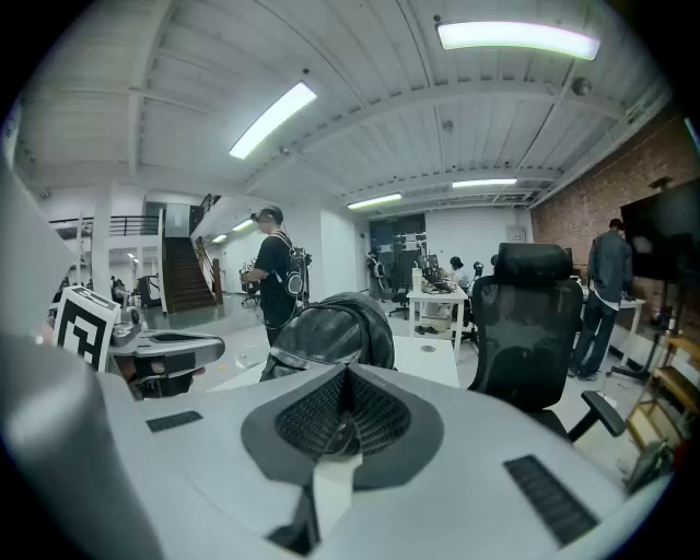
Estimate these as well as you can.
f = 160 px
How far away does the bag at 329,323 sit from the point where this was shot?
The range from the camera to the bag at 329,323 is 0.30 meters.
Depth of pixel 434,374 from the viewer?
Pixel 434,374 appears at a camera distance of 0.41 meters.
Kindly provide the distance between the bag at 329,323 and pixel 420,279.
The Euclidean distance from the bag at 329,323 to pixel 420,279 measures 1.57 meters.
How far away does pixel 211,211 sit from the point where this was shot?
The estimated depth of pixel 211,211 from the camera is 3.71 meters.
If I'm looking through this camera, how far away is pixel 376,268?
In camera coordinates, pixel 376,268 has a depth of 4.87 meters.
